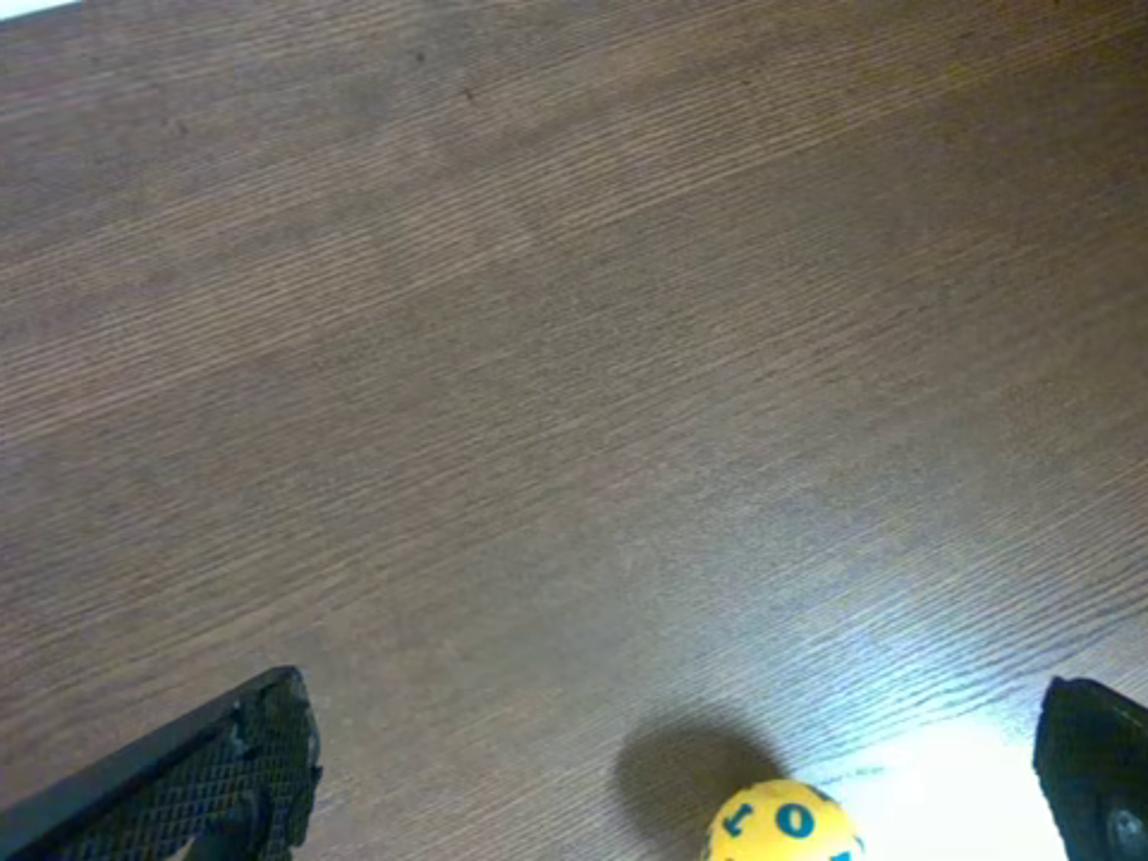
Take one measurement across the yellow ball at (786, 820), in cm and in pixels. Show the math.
True size ≈ 5.0 cm
Endpoints: (716, 820), (850, 820)
Size in pixels = 850 − 716 = 134 px
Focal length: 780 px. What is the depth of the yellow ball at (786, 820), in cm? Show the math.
Depth = focal length × true size ÷ size in pixels = 780 × 5.0 ÷ 134 = 29.1 cm
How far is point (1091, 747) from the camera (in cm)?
8.4
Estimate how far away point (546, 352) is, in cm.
32.8
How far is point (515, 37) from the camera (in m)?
0.333
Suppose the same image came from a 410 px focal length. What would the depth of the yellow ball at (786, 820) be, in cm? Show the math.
Depth = focal length × true size ÷ size in pixels = 410 × 5.0 ÷ 134 = 15.3 cm
